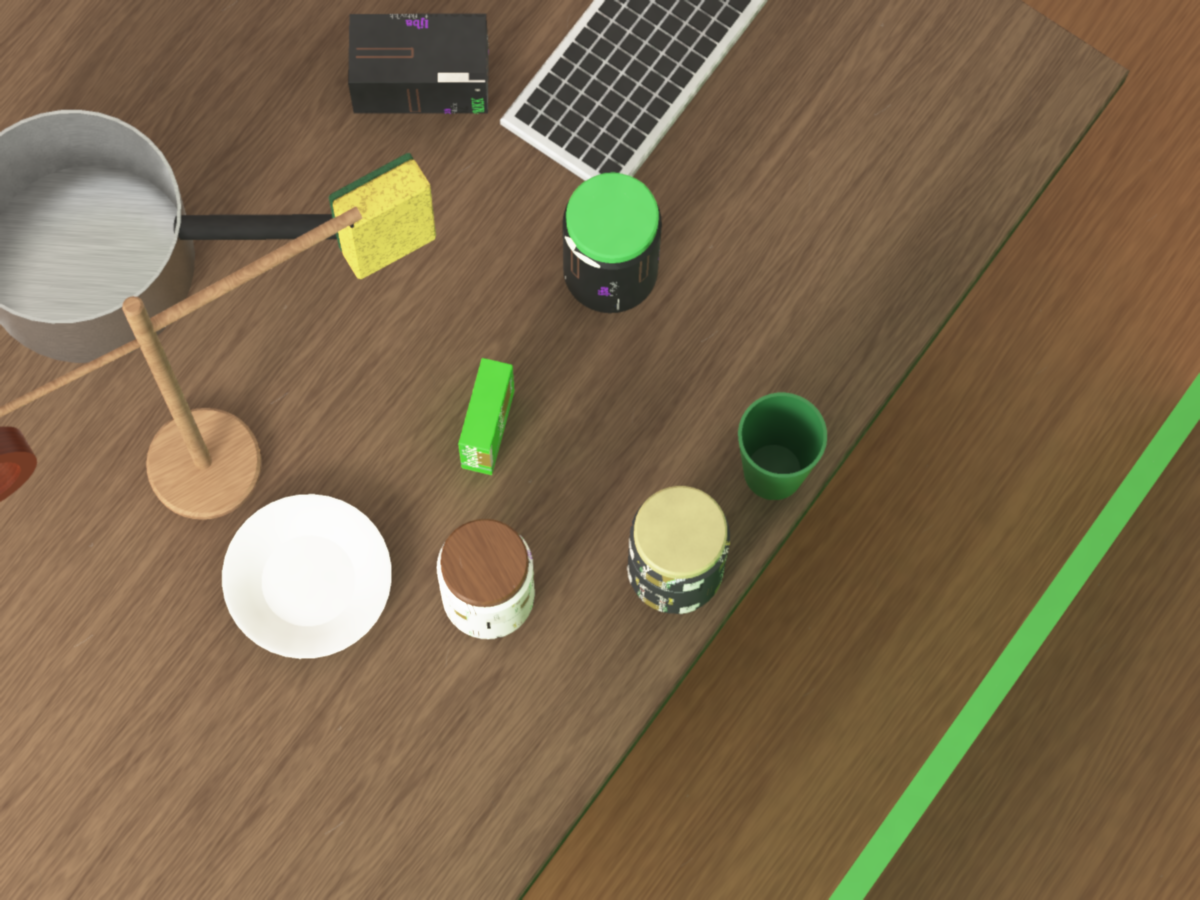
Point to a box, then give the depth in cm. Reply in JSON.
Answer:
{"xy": [418, 63], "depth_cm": 247.3}

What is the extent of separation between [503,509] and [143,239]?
0.417m

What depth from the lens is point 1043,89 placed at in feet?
8.353

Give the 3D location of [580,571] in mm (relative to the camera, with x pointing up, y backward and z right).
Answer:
(-107, -2407, -17)

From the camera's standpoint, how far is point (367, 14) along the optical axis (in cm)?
248.7

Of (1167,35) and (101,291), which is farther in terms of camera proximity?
(1167,35)

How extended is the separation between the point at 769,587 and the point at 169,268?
919 mm

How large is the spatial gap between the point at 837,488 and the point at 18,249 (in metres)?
1.014

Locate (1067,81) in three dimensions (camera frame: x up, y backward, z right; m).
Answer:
(0.344, -2.549, 0.437)

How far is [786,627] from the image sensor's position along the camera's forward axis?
3024mm

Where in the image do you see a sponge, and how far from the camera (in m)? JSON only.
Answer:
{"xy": [385, 215], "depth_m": 2.142}

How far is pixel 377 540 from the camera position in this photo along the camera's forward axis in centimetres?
239.3

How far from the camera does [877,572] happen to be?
3.043 metres

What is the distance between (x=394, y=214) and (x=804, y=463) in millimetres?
475

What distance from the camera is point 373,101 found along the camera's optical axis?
8.222 ft

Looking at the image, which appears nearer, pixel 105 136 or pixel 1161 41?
pixel 105 136

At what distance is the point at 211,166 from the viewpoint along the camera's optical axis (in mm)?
2516

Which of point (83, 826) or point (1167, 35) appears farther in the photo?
point (1167, 35)

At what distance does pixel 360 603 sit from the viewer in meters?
2.387
